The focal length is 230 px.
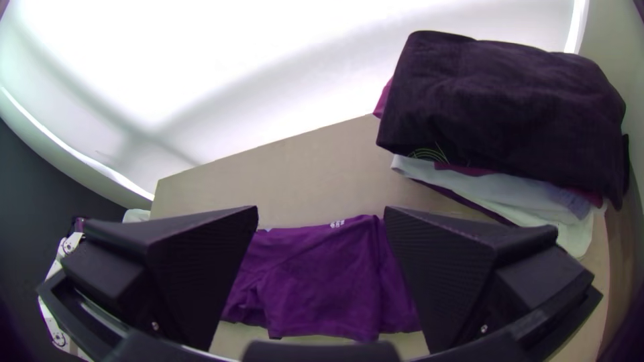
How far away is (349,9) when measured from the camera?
0.342 meters

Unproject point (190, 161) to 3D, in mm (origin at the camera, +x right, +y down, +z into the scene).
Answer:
(-477, 28, 734)

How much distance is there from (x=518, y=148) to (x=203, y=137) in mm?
718

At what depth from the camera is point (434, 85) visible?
221 millimetres

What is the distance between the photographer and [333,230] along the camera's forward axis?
32.0 centimetres

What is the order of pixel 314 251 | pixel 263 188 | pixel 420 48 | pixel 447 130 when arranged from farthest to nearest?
pixel 263 188, pixel 314 251, pixel 420 48, pixel 447 130

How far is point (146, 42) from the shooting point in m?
0.334

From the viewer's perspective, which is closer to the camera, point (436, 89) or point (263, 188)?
point (436, 89)

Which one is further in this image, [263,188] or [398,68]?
[263,188]

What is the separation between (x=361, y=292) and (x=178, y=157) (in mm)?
742

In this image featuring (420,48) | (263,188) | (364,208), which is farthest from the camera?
(263,188)

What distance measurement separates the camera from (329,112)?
563 millimetres

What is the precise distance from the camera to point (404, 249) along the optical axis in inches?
3.56

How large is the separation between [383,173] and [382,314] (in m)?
0.224

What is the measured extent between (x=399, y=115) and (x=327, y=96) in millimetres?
302

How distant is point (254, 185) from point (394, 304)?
36.5 cm

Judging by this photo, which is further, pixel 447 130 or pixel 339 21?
pixel 339 21

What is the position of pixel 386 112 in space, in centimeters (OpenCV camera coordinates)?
(7.5, -4.8, 26.3)

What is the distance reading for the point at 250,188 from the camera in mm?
487

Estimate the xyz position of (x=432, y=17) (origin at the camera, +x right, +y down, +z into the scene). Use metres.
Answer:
(0.207, -0.258, 0.344)

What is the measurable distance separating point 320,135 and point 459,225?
16.37 inches

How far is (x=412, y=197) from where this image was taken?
331 millimetres

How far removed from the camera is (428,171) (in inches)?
10.52
